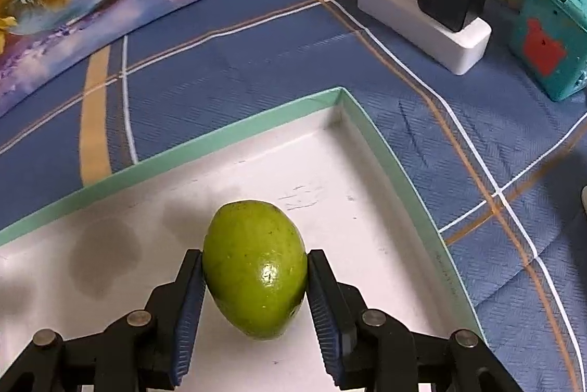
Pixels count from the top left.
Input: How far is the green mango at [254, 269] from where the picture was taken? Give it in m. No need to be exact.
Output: around 0.10m
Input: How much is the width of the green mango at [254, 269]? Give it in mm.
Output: around 36mm
